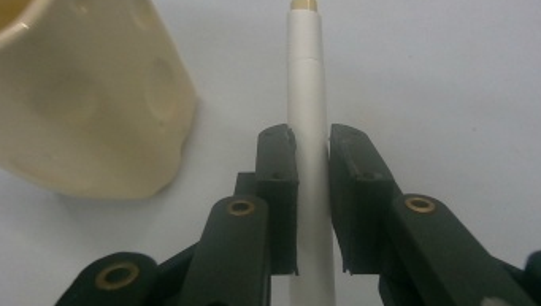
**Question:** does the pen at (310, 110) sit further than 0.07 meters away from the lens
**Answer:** Yes.

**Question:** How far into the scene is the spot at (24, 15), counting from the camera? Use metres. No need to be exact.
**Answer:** 0.10

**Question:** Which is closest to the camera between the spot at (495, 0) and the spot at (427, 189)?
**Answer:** spot at (427, 189)

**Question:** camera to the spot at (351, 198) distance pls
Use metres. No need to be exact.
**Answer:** 0.08

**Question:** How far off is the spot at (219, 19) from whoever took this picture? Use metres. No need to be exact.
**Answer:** 0.26

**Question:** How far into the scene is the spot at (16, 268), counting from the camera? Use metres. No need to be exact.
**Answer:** 0.18

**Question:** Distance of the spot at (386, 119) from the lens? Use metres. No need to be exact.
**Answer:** 0.19

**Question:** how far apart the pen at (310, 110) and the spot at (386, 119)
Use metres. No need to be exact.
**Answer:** 0.11

